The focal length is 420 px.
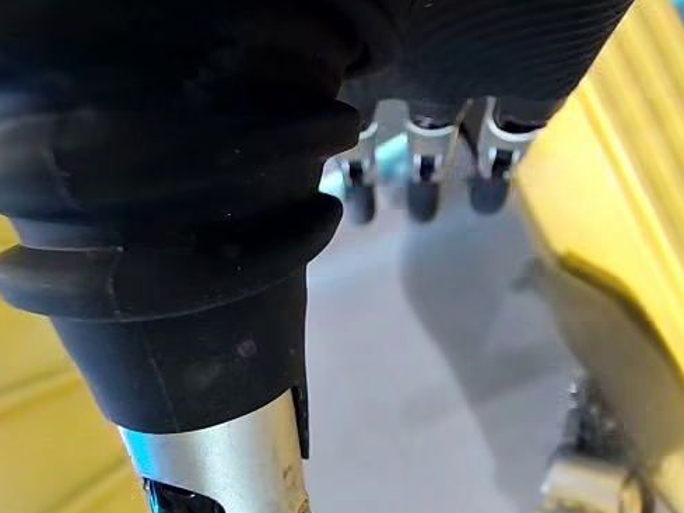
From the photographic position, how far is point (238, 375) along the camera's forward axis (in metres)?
0.077

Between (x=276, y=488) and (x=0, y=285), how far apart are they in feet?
0.203

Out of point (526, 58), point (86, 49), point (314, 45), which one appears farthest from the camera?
point (526, 58)

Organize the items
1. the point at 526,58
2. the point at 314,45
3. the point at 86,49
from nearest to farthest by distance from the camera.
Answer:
the point at 86,49
the point at 314,45
the point at 526,58

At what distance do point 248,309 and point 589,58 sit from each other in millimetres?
93

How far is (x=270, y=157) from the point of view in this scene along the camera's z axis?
0.199 feet

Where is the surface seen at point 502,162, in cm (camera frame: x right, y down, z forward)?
(6.3, -3.7, 16.4)

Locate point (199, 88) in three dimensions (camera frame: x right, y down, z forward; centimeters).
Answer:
(-1.7, -2.0, 5.4)

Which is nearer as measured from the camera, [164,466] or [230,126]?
[230,126]

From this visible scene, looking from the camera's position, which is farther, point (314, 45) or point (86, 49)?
point (314, 45)

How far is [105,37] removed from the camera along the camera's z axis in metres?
0.042

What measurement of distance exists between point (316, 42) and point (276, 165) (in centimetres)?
1.9

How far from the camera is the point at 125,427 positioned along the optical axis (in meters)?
0.080

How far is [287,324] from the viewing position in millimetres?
80

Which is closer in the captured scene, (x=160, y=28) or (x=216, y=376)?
(x=160, y=28)

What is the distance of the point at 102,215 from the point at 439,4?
6.3 cm

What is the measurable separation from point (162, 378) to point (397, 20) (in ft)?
0.241

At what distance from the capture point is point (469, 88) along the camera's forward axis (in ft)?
0.335

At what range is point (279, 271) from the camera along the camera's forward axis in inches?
2.60

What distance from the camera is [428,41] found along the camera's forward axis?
3.33 inches

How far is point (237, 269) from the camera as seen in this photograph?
0.061m

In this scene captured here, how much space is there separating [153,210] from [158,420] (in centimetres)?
4.3

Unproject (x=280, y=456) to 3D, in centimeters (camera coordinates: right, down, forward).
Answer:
(-1.3, 4.1, 8.7)
